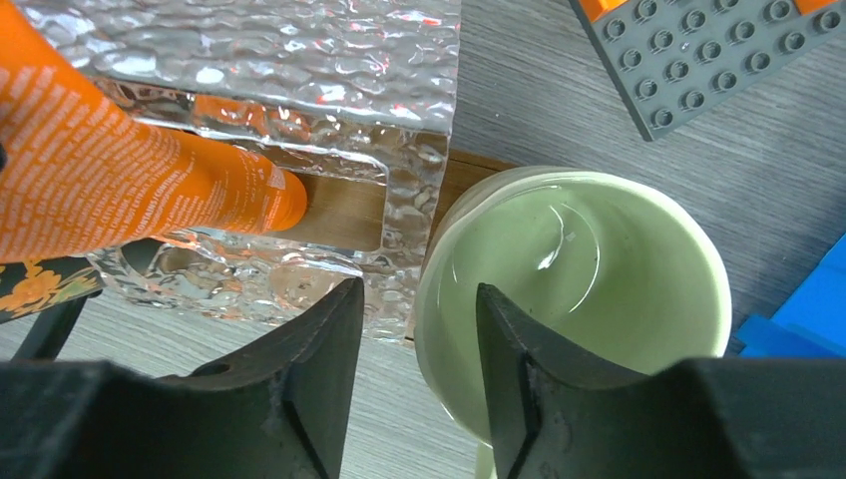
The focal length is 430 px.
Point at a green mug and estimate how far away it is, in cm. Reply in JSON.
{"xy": [580, 239], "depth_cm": 19.4}
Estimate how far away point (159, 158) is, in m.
0.094
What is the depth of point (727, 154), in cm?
21.7
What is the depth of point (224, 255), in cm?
13.5
